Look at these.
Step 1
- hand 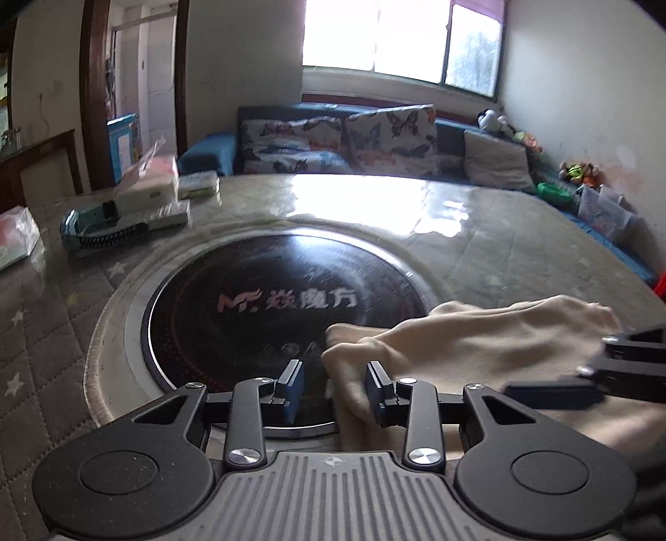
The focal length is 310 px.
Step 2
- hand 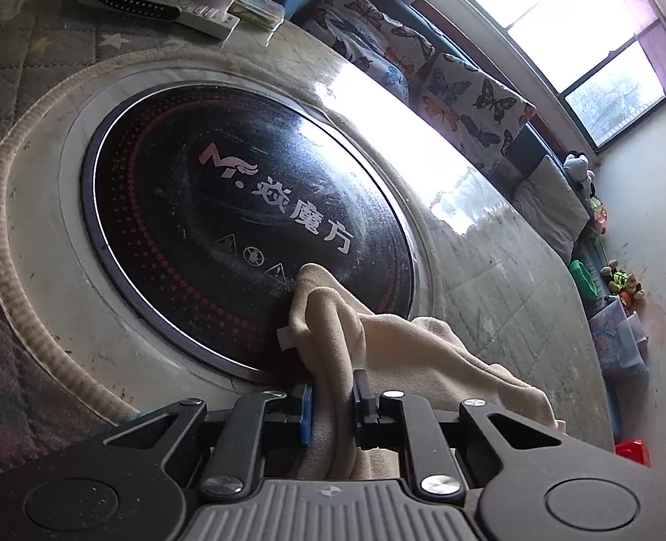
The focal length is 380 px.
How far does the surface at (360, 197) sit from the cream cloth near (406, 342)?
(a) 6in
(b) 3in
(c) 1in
a
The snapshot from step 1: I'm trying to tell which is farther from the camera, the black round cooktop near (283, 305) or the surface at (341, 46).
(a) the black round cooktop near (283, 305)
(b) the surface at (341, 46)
b
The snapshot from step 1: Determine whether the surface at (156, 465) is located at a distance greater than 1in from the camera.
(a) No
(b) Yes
b
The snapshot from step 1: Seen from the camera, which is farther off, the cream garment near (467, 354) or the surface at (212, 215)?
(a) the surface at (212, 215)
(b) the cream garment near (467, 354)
a
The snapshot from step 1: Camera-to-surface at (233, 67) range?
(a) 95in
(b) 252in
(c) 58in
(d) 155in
c
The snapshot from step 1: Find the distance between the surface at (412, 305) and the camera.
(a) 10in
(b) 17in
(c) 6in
a
